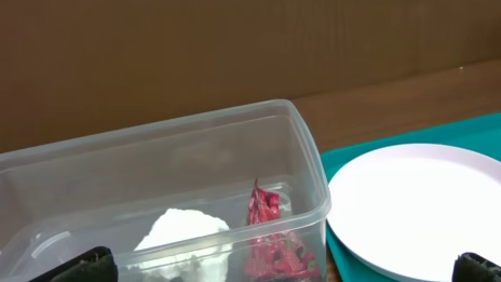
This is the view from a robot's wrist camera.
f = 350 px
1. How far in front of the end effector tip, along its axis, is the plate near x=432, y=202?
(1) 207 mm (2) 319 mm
1
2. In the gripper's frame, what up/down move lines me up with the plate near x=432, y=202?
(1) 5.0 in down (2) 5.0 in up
1
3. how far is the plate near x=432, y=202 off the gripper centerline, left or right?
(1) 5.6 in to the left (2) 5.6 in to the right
2
